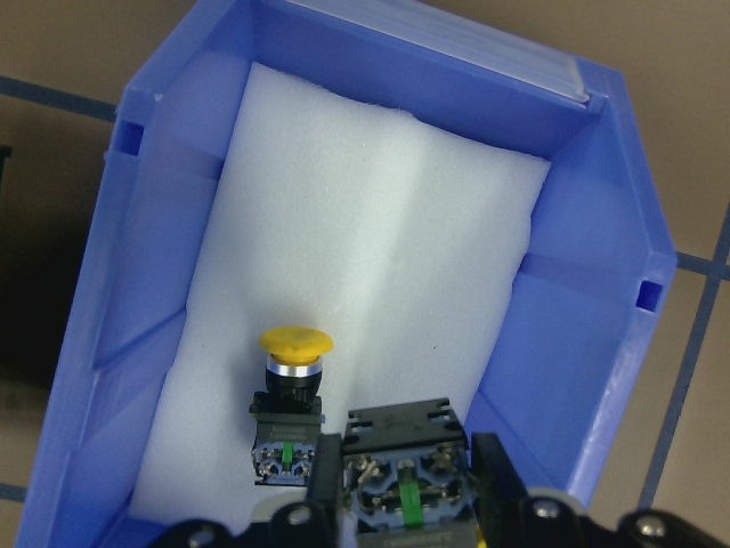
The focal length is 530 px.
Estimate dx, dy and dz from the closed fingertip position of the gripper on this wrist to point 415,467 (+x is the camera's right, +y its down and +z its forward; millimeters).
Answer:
(2, -4, -12)

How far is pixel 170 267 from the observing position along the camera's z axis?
0.242m

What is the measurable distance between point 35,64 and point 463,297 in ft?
0.902

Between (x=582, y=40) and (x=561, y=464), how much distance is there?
0.247m

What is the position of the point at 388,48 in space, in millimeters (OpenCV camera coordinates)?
(10, -106, 248)

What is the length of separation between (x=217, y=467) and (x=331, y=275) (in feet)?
0.417

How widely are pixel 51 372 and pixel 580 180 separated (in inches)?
12.48

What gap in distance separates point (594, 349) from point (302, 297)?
0.152 metres

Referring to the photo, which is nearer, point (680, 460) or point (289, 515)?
point (289, 515)

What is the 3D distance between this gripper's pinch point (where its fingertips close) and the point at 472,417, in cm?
15.1

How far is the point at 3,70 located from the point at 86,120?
2.05 inches

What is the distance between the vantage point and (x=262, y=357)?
29.7cm

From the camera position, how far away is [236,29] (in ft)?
0.762

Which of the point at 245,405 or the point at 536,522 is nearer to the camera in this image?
the point at 536,522

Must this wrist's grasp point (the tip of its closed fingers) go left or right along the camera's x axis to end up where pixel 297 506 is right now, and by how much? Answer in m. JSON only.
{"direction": "left", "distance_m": 0.027}

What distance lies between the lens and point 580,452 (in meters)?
0.203

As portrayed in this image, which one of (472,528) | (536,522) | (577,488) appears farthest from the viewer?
(577,488)

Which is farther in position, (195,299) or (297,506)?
(195,299)

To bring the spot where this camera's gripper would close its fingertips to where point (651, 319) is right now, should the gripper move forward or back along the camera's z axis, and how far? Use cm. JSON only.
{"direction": "forward", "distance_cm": 3.7}

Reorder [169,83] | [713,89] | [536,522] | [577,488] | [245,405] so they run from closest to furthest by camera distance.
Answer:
[536,522], [169,83], [577,488], [245,405], [713,89]

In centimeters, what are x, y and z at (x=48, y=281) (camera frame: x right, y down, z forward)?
(-18.7, 0.4, 31.1)

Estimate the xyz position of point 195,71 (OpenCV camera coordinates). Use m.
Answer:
(-0.064, -0.076, 0.199)

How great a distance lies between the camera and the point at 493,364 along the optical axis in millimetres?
300

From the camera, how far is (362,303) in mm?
297

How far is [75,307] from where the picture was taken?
0.179m

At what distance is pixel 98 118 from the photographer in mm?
303

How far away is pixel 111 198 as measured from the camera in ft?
0.574
